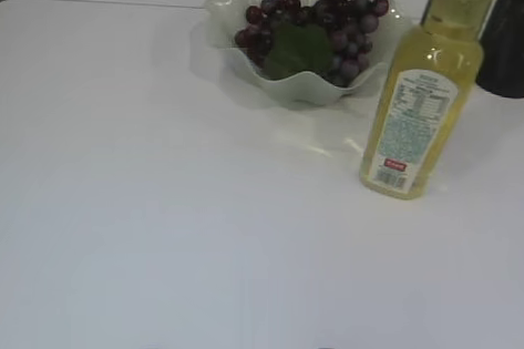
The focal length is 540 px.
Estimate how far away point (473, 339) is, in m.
0.402
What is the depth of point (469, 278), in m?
0.436
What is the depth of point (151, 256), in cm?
43.6
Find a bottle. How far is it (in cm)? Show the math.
Location: (422, 99)
Edge pixels: (387, 78), (465, 104)
Apparent size = √((465 − 387)² + (104 − 78)²) = 82 px
Physical size ≈ 6.0 cm
Distance = focal length × physical size / apparent size = 540 × 6.0 / 82 = 39.5 cm
